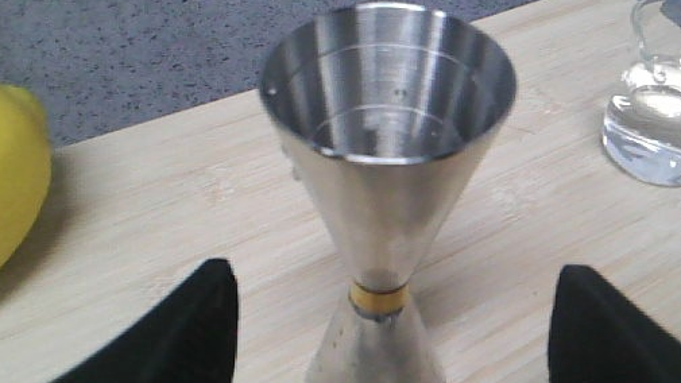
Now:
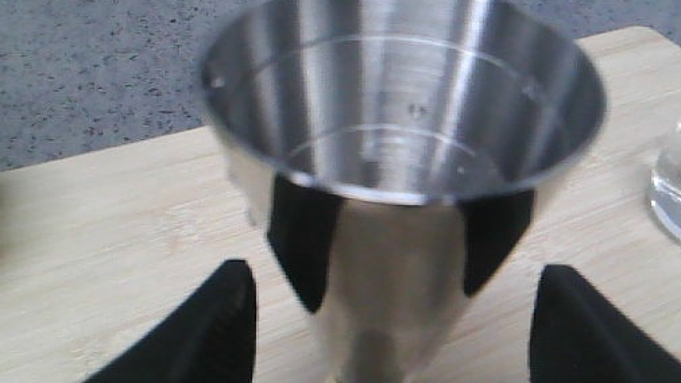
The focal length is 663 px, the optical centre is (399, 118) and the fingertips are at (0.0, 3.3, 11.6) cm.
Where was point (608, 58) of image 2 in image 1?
[575, 14]
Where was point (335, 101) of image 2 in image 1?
[343, 91]
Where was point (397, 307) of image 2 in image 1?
[394, 232]
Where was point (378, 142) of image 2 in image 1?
[375, 116]
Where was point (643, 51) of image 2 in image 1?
[605, 6]
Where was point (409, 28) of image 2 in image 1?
[392, 38]
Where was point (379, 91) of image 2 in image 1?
[374, 81]
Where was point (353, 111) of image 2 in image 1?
[357, 96]
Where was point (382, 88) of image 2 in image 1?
[376, 79]
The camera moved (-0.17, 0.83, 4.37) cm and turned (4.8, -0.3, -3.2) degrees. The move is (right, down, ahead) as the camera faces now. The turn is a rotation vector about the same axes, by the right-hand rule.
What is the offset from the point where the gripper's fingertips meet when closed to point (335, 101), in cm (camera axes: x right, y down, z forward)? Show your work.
In image 1: (343, 91)
Lens distortion: small
With the camera's turn undone = (343, 91) rotated by (-4.8, 0.3, 3.2) degrees = (347, 144)
Disparity in y = 144 - 101 = 43 px
Pixels from centre = 144 - 118 = 26 px
Depth = (focal length * move down - pixels from centre * move ahead) / disparity = (663 * 0.83 - 26 * 4.37) / 43 = (550.29 - 113.62) / 43 = 436.67 / 43 = 10.2 cm
Right of the camera = (x - centre x) * depth / focal length = (335 - 399) * 10.2 / 663 = -1.0 cm
Down from the camera = (y - centre y) * depth / focal length = (101 - 118) * 10.2 / 663 = -0.3 cm
Offset = (right, down, depth) - fingertips = (-1.0, -0.3, 10.2) - (0.0, 3.3, 11.6) = (-1.0, -3.6, -1.4) cm
Between the fingers? no
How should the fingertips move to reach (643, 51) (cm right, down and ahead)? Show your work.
In image 1: (605, 6)
Lens distortion: small
With the camera's turn undone = (605, 6) rotated by (-4.8, 0.3, 3.2) degrees = (611, 74)
Disparity in x = 611 - 643 = -32 px
Pixels from centre = 611 - 399 = 212 px
Depth = (focal length * move right - pixels from centre * move ahead) / disparity = (663 * (-0.17) - 212 * 4.37) / (-32) = (-112.71 - 926.44) / (-32) = -1039.15 / (-32) = 32.5 cm
Right of the camera = (x - centre x) * depth / focal length = (643 - 399) * 32.5 / 663 = 12.0 cm
Down from the camera = (y - centre y) * depth / focal length = (51 - 118) * 32.5 / 663 = -3.3 cm
Offset = (right, down, depth) - fingertips = (12.0, -3.3, 32.5) - (0.0, 3.3, 11.6) = (12.0, -6.6, 20.9) cm
Between the fingers? no
